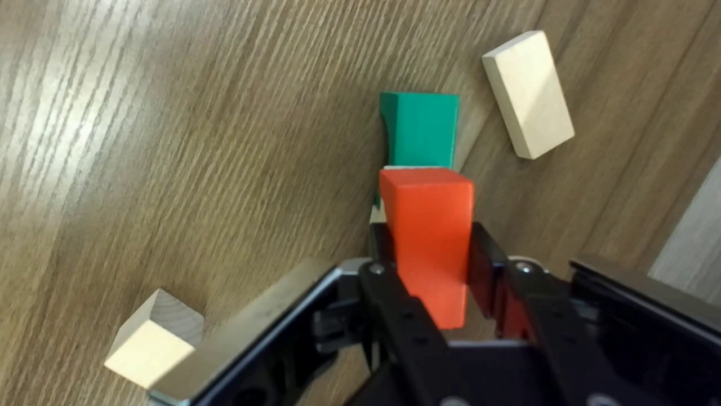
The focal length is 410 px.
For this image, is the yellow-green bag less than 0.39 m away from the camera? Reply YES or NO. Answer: Yellow-green bag not visible.
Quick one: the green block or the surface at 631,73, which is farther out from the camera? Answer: surface at 631,73
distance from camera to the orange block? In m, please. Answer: 0.158
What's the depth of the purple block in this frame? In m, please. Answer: Not in the image.
